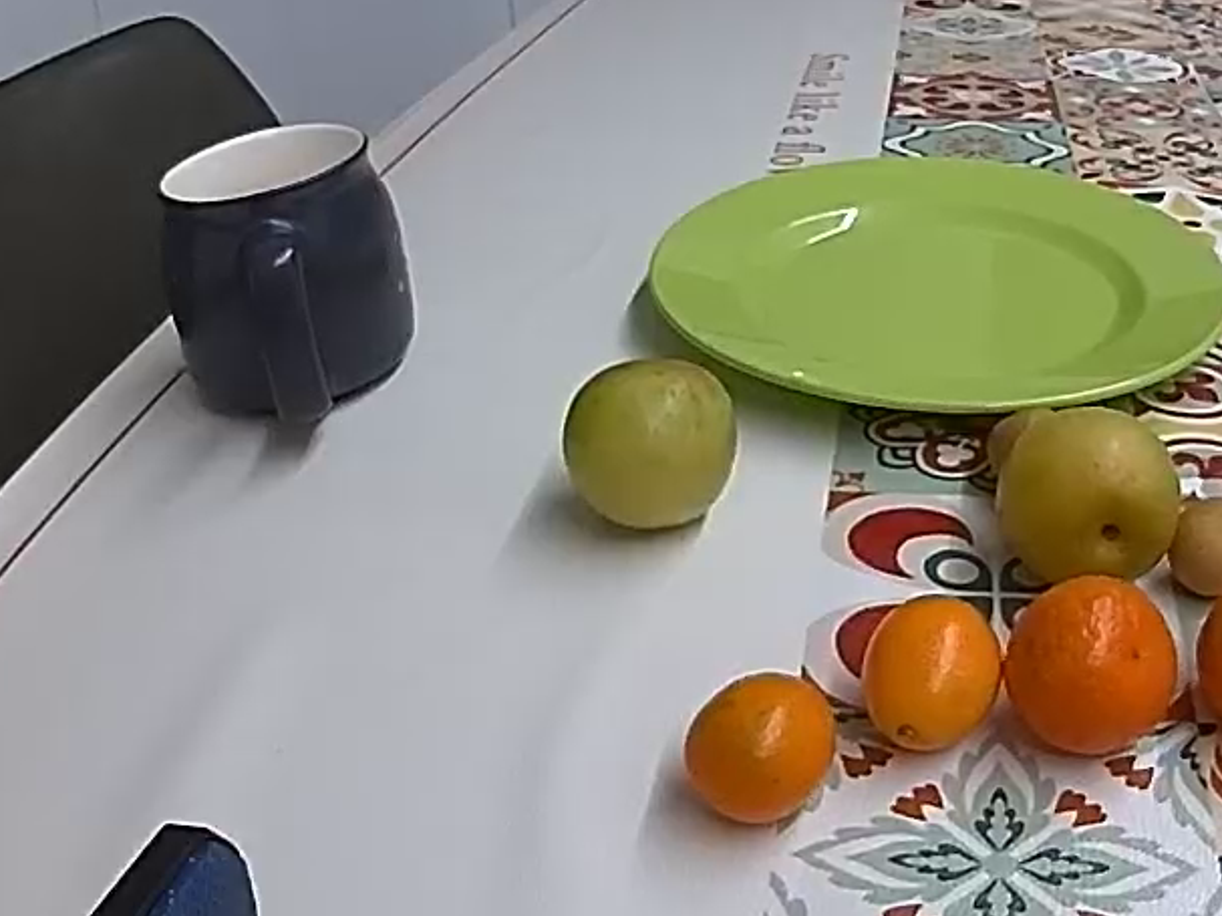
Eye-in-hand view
- From the viewpoint of someone facing the lens, which side is the green apple on when compared to the small brown fruit located at (1212, 544), right or left?
A) left
B) right
- B)
- If this image had been mistakenly mirrored left-to-right, on which side of the dark blue mug would the yellow-green pear appear, left or right?
A) left
B) right
- A)
- For someone standing across from the camera and looking straight back at it, is the small brown fruit located at (1212, 544) to the left or right of the green apple?
A) left
B) right
- A)
- When the yellow-green pear is dragged toward the photo's centre, which side of it leads, right or left?
A) left
B) right
- A)
- Which direction of camera yaw, right or left, would bring the dark blue mug closer to the middle of the image?
A) right
B) left
- B)
- If you crop this photo a little at a time from the bottom edge, which of the dark blue mug or the green apple gets cut off first?
A) the green apple
B) the dark blue mug
- A)
